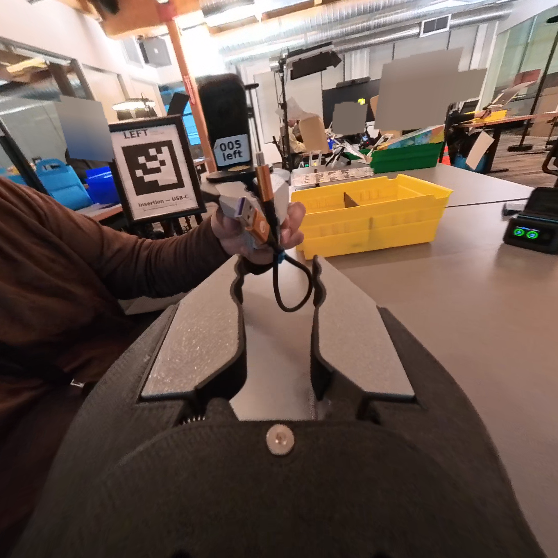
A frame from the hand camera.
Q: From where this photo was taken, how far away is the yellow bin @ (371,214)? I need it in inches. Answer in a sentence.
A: Measured from the camera, the yellow bin @ (371,214) is 17.3 in away.
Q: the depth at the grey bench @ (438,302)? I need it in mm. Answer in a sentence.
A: Along the camera's viewing axis, the grey bench @ (438,302) is 335 mm out.
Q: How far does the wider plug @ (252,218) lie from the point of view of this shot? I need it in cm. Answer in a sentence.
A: The camera is separated from the wider plug @ (252,218) by 13.3 cm.
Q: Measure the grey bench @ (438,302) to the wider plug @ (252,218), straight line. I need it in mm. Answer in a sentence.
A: The distance separating the grey bench @ (438,302) and the wider plug @ (252,218) is roughly 323 mm.
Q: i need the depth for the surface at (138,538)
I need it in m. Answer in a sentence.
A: In camera coordinates, the surface at (138,538) has a depth of 0.038 m.
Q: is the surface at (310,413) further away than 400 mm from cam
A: Nope
